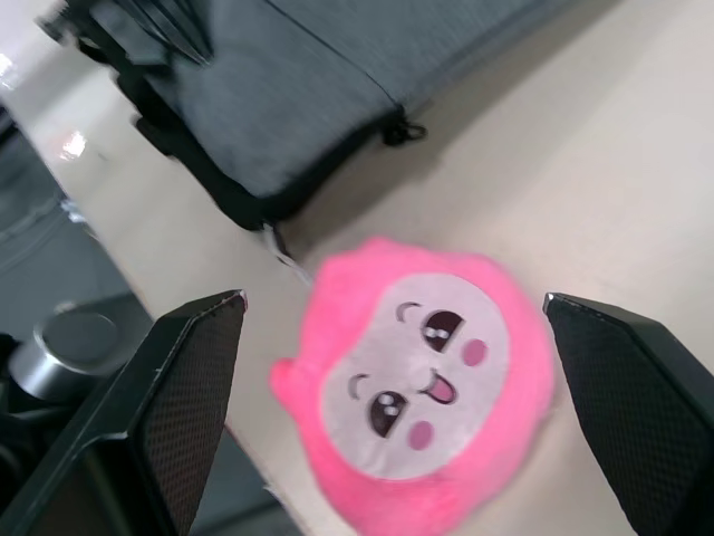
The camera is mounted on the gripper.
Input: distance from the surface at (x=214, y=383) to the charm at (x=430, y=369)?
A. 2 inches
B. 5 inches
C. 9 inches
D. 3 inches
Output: D
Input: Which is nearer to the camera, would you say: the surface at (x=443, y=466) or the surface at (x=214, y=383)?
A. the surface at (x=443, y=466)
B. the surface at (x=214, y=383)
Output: B
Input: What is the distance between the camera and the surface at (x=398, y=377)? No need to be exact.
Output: 5 inches
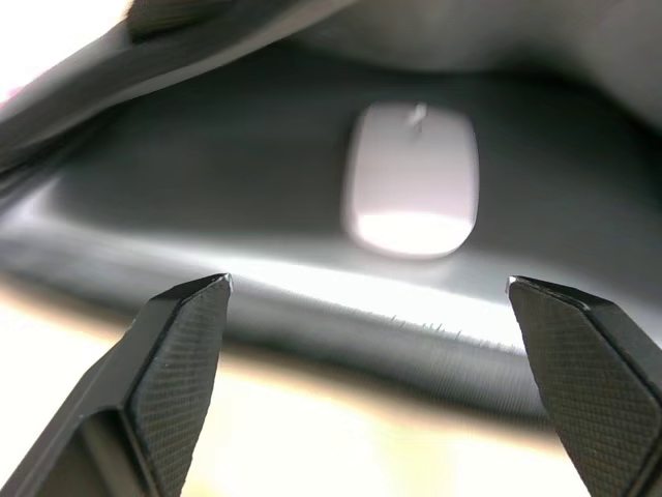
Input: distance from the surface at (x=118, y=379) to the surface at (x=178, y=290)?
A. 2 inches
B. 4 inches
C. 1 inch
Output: C
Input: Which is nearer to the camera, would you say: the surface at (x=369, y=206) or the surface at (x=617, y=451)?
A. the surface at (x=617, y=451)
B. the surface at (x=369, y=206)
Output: A
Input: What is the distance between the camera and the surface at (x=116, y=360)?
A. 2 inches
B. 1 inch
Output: A
